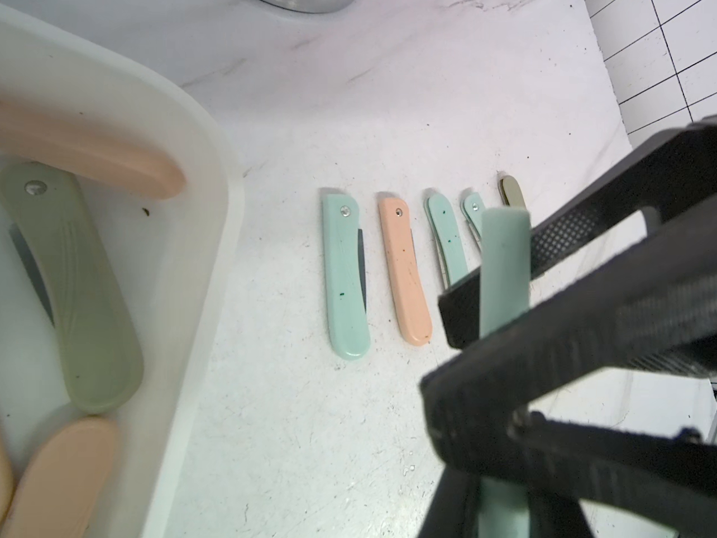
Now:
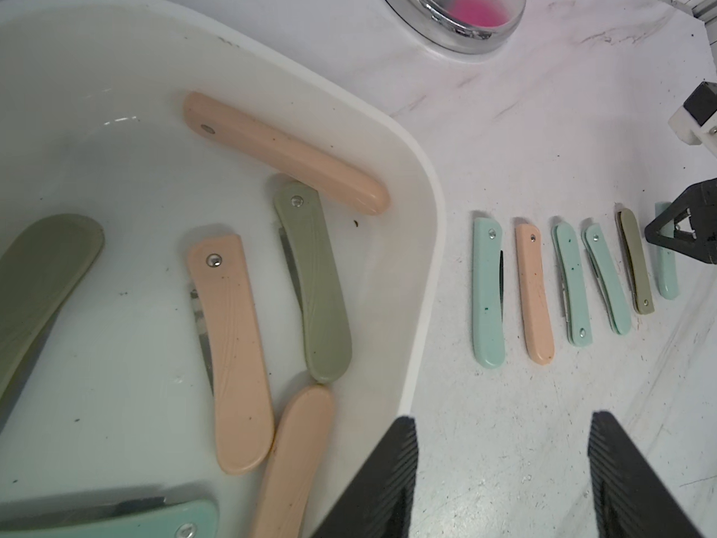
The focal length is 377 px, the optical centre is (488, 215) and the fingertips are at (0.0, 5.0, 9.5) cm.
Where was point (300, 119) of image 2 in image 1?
[9, 76]
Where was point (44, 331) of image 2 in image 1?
out of view
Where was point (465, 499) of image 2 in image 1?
[330, 509]
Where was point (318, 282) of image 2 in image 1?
[77, 289]
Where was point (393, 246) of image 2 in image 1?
[193, 236]
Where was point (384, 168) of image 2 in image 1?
[166, 138]
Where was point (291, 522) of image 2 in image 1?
out of view
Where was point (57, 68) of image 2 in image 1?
out of view
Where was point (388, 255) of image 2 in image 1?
[187, 247]
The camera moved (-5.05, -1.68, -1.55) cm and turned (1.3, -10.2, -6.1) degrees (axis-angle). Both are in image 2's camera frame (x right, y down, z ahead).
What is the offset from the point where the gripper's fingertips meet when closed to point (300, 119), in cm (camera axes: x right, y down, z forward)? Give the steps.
In image 1: (9, 76)
Lens distortion: small
Without the rotation = (9, 76) rotated by (-1.3, 10.2, 6.1) degrees = (169, 70)
Parallax in x = 169 - 300 = -131 px
Pixels from centre = 169 - 488 = -319 px
Depth = (focal length * move right - pixels from centre * move ahead) / parallax = (377 * (-5.05) - (-319) * (-1.55)) / (-131) = (-1903.85 - 494.45) / (-131) = -2398.3 / (-131) = 18.3 cm
Right of the camera ~ -9.2 cm
Down from the camera ~ -4.3 cm
From the fingertips = (right, down, depth) - fingertips = (-9.2, -4.3, 18.3) - (0.0, 5.0, 9.5) = (-9.2, -9.3, 8.8) cm
Would the fingertips close on that exact spot? no
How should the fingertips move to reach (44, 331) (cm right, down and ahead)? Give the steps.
In image 1: out of view, so can't triangulate
Estimated depth ~ 13.9 cm
Right of the camera ~ -16.5 cm
Down from the camera ~ 4.0 cm
From the fingertips = (right, down, depth) - fingertips = (-16.5, 4.0, 13.9) - (0.0, 5.0, 9.5) = (-16.5, -1.0, 4.4) cm
Would the fingertips close on that exact spot? no
